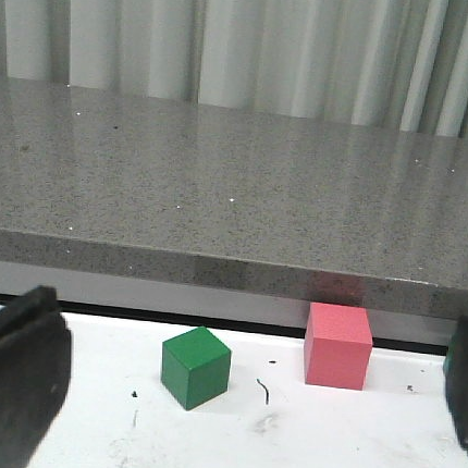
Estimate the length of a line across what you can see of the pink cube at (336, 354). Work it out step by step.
True size ≈ 8.1 cm
Endpoints: (333, 386), (342, 306)
Size in pixels = √((342 - 333)² + (386 - 306)²) = 81 px
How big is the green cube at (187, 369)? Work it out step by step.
True size ≈ 7.1 cm
Endpoints: (164, 382), (228, 349)
Size in pixels = √((228 - 164)² + (382 - 349)²) = 72 px
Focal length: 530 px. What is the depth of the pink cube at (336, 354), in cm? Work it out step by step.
Depth = focal length · true size / size in pixels = 530 · 8.1 / 81 = 53.0 cm
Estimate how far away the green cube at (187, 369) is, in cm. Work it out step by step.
Depth = focal length · true size / size in pixels = 530 · 7.1 / 72 = 52.3 cm
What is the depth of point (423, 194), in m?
0.813
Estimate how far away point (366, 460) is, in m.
0.472
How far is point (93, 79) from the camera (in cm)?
112.7
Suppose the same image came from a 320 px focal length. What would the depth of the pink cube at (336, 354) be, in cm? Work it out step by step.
Depth = focal length · true size / size in pixels = 320 · 8.1 / 81 = 32.0 cm
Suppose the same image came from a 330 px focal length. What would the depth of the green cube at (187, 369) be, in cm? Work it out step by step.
Depth = focal length · true size / size in pixels = 330 · 7.1 / 72 = 32.5 cm
